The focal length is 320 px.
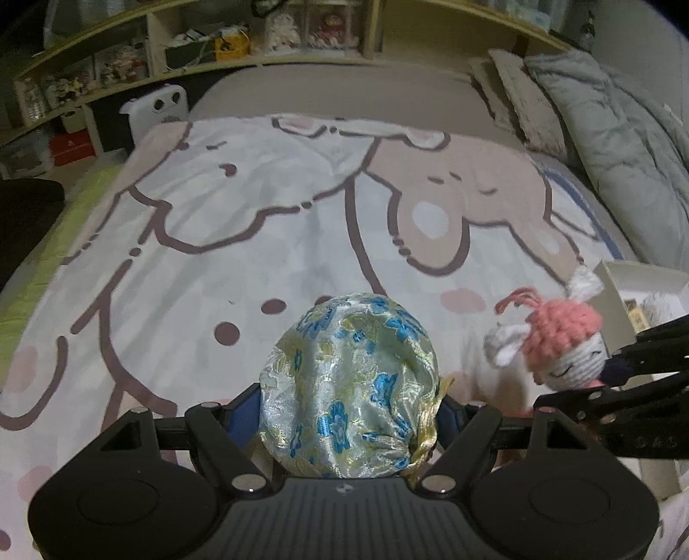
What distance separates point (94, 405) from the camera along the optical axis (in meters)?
0.174

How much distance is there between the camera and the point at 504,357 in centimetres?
16.9

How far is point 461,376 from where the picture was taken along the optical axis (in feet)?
0.796

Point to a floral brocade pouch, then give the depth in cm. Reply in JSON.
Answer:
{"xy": [349, 384], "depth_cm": 12.5}

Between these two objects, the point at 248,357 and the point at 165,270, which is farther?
the point at 165,270

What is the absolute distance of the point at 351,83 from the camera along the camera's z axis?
2.176 feet

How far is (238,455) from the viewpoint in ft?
0.235

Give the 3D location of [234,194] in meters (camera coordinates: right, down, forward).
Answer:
(-0.129, -0.142, 0.343)

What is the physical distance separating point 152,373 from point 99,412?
0.172 feet

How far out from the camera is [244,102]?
0.551m

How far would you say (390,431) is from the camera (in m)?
0.114

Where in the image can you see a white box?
(620, 280)

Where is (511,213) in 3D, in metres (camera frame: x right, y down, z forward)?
(0.232, -0.141, 0.387)

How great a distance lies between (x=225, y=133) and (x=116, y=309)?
341mm

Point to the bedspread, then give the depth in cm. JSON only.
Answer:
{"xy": [259, 216], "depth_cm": 32.4}

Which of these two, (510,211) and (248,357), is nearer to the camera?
(248,357)

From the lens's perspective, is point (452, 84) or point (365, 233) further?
point (452, 84)

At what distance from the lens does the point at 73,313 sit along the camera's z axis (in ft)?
0.709

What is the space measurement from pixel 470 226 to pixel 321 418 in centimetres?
32.3

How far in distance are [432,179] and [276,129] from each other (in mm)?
256
